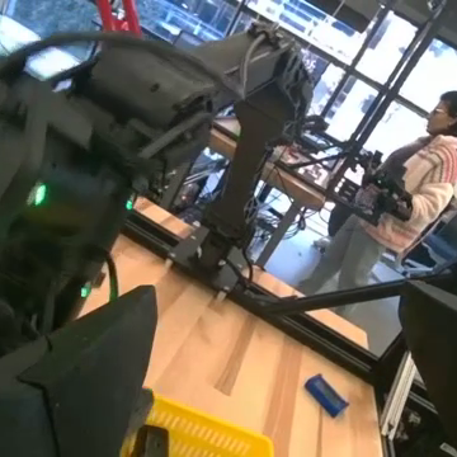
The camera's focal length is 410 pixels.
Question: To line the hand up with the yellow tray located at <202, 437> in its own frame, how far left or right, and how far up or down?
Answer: left: 55 millimetres, down: 272 millimetres

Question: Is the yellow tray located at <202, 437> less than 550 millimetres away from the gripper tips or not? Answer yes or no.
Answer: yes

